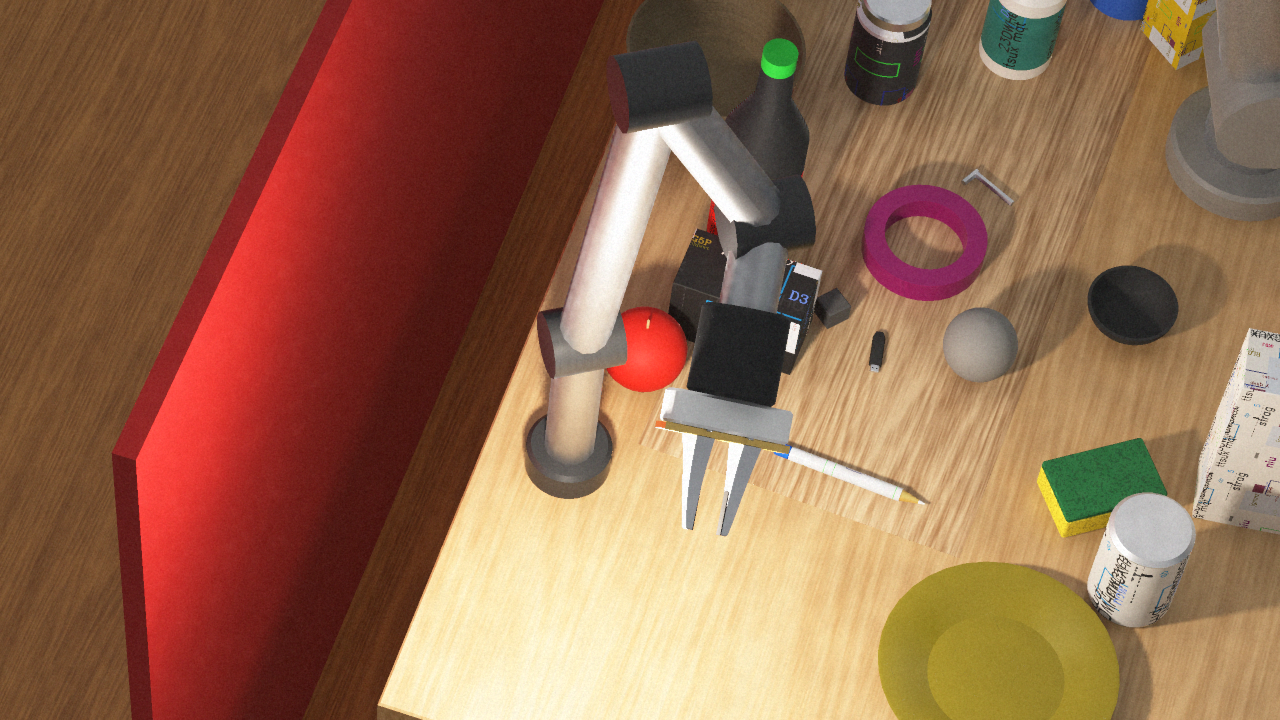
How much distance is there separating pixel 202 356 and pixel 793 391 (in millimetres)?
580

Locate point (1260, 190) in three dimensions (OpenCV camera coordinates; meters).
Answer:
(0.571, -0.156, 3.440)

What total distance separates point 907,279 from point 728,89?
27.2 cm

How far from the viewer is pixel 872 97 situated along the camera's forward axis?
11.445ft

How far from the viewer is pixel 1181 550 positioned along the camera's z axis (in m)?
3.13

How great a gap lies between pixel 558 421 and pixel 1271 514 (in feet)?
2.07

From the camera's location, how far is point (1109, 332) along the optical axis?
334.8 centimetres

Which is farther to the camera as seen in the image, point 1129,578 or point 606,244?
point 1129,578

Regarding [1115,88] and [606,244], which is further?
[1115,88]

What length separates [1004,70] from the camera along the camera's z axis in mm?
3525

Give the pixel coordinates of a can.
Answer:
(1141, 559)

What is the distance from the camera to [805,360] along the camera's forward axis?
3340 millimetres

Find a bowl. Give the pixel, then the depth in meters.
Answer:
[1132, 305], 3.396 meters

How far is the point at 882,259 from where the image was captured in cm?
337.7

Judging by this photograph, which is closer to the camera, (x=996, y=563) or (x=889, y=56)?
(x=996, y=563)

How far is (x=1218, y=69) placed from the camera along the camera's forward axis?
3.38 metres

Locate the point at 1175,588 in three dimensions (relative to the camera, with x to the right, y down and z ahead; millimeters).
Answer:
(456, 195, 3183)

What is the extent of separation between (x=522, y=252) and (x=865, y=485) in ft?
3.87

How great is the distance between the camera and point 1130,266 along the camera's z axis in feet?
11.12
